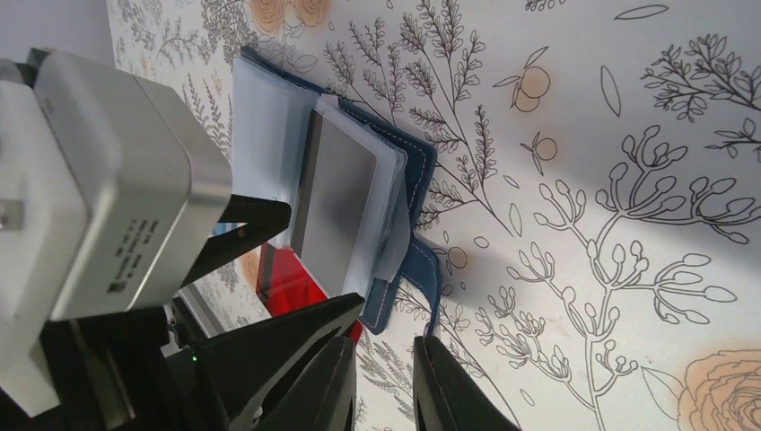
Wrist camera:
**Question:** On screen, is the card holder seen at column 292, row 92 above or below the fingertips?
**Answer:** In the image, the card holder seen at column 292, row 92 is above the fingertips.

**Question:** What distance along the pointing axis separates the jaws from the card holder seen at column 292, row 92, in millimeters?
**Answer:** 120 mm forward.

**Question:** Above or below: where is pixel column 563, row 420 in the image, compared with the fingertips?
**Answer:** In the image, pixel column 563, row 420 is below the fingertips.

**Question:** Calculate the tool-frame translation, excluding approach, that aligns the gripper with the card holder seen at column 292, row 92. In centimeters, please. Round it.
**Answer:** Shift 5 cm to the left and 5 cm up.

